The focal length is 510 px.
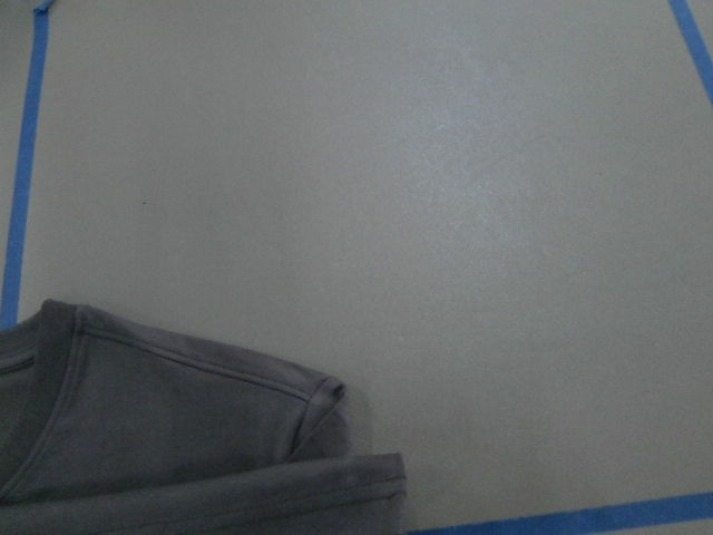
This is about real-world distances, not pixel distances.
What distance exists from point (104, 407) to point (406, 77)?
245 millimetres

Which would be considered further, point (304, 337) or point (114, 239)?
point (114, 239)

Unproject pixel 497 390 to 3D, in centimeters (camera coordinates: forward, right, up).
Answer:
(24.3, 6.6, -5.9)

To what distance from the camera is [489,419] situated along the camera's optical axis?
0.238 metres

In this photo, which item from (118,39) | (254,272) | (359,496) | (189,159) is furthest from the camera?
(118,39)

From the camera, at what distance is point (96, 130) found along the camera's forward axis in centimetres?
31.3

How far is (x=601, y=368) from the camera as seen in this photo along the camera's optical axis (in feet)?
0.794

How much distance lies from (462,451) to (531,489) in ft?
0.108

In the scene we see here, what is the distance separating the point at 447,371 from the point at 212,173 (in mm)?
171

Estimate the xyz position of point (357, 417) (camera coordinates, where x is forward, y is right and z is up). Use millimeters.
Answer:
(244, 0, -72)

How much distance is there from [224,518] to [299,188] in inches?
6.65

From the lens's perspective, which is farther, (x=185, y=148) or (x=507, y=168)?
(x=185, y=148)

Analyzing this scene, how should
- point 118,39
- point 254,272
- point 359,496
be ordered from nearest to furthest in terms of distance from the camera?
1. point 359,496
2. point 254,272
3. point 118,39

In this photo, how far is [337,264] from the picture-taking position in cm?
27.0

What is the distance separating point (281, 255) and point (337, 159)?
0.210ft

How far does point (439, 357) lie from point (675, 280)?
123mm

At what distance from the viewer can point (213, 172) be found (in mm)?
296

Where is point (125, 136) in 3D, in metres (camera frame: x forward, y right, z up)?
(0.309, -0.140, 0.078)

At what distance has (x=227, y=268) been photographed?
0.275m

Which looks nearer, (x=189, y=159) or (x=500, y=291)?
(x=500, y=291)

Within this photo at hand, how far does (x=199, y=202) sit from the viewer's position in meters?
0.290

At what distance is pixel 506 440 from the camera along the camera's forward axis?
0.770ft

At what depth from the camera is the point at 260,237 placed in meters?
0.279
